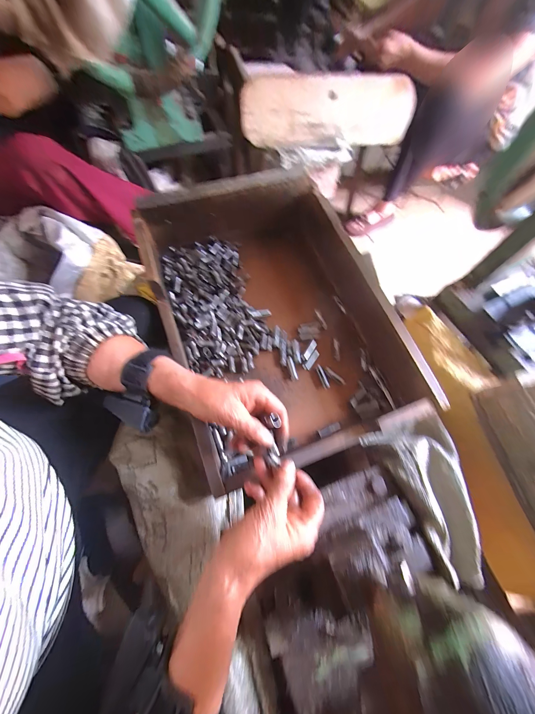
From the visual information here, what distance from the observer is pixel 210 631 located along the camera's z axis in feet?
0.676

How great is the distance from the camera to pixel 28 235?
0.763 meters

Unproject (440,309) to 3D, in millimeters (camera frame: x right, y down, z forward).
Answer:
(388, -106, 566)

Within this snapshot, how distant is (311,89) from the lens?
2.317 ft

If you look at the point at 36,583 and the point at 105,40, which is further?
the point at 105,40

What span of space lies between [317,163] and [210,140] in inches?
13.32

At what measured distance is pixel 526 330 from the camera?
1.501ft

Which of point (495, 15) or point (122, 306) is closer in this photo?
point (122, 306)

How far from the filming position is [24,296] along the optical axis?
0.887 ft

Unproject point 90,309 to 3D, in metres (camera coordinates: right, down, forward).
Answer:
(-0.225, -0.060, 0.320)

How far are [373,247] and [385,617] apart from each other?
4.218 ft

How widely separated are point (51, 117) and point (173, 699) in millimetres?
1095

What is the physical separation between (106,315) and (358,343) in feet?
1.290

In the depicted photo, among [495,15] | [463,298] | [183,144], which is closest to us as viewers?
[463,298]

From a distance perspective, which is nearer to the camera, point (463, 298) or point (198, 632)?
point (198, 632)

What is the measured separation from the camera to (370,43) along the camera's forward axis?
0.931 m

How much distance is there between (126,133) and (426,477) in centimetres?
102.3

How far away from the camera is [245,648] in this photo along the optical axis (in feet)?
0.938

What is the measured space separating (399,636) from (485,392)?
41.0 cm

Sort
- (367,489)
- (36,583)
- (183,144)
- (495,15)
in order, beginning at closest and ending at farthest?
(36,583)
(367,489)
(183,144)
(495,15)

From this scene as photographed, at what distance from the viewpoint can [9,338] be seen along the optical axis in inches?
10.31

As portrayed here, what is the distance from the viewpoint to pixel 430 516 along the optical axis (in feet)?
1.023

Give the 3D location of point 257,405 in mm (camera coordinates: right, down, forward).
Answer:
(-11, 57, 295)
